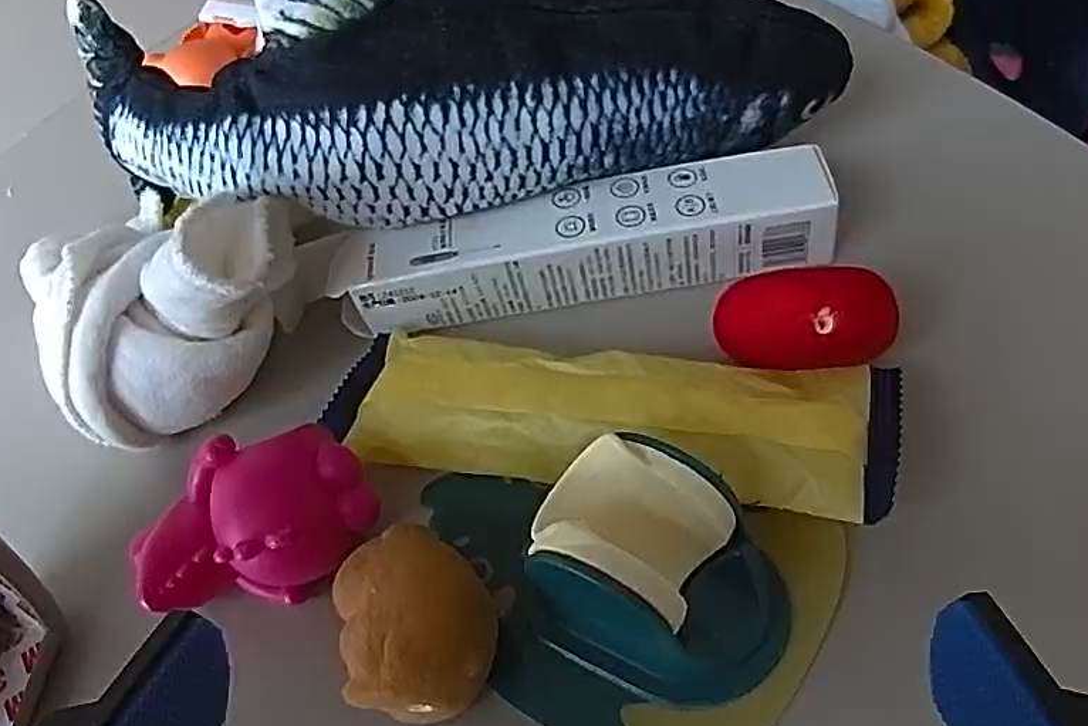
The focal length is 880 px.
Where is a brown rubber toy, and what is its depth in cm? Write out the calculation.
Position in the image: (416, 608)
Endpoints: (341, 633), (498, 613)
Apparent span = √((498 − 341)² + (633 − 613)²) = 158 px
Physical span ≈ 3.5 cm
Depth = focal length × physical span / apparent span = 880 × 3.5 / 158 = 19.5 cm
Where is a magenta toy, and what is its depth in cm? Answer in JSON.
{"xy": [266, 519], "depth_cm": 19.1}
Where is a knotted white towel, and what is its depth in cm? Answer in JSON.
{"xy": [148, 327], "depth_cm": 22.4}
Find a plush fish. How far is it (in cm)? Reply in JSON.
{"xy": [392, 103], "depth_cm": 20.7}
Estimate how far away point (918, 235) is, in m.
0.26
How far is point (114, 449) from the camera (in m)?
0.25
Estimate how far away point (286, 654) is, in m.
0.21
